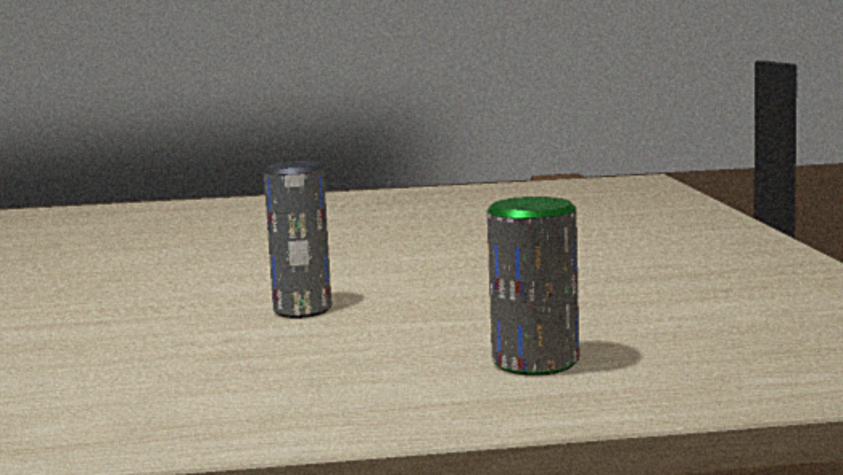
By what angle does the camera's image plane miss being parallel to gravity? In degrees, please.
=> 12°
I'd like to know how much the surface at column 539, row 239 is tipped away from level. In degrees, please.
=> 90°
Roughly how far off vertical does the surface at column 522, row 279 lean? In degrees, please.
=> 0°
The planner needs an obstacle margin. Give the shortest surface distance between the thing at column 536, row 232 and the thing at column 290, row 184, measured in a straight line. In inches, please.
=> 7.8 inches
